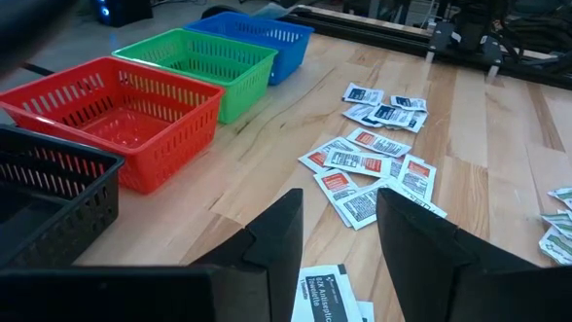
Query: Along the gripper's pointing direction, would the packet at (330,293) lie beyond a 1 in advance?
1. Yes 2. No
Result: 1
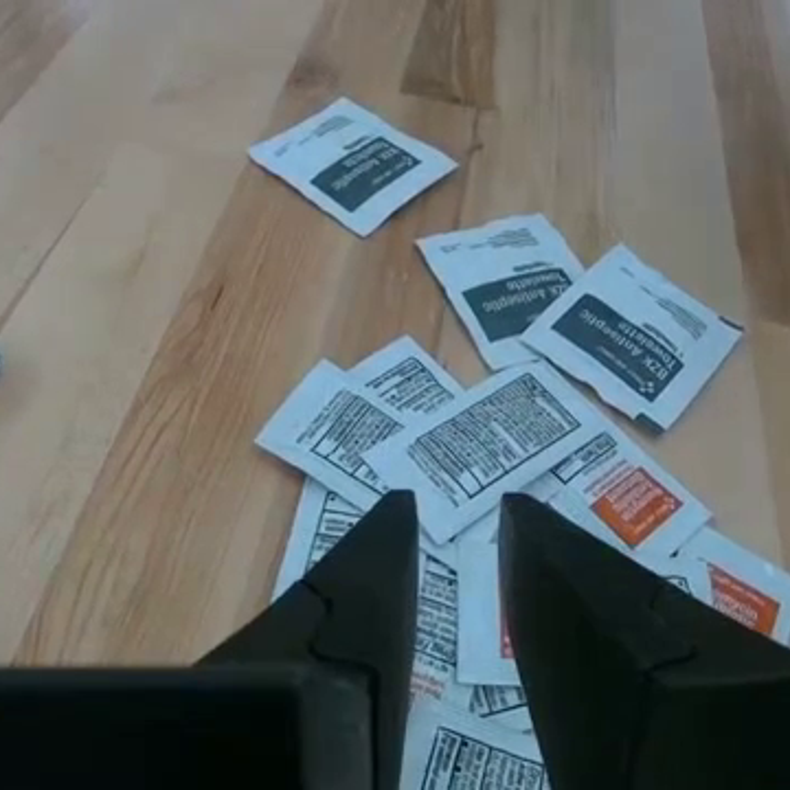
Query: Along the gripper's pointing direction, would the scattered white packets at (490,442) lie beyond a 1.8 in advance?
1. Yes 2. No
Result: 1
